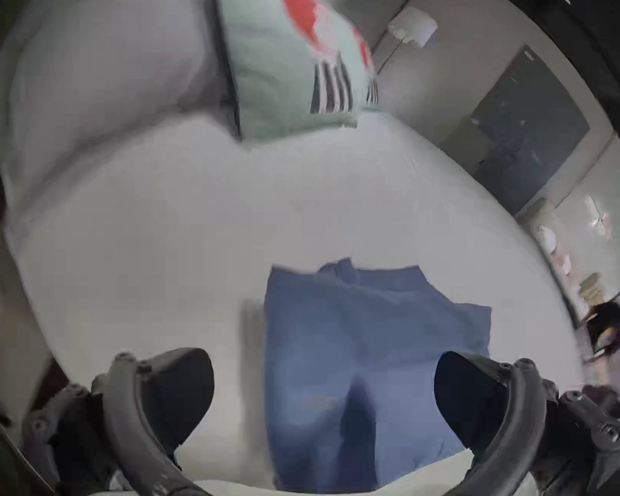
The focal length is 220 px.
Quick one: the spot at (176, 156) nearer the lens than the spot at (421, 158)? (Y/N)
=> Y
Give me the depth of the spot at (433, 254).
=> ~0.295 m
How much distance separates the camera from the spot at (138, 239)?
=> ~0.153 m
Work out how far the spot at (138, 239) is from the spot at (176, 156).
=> ~0.127 m
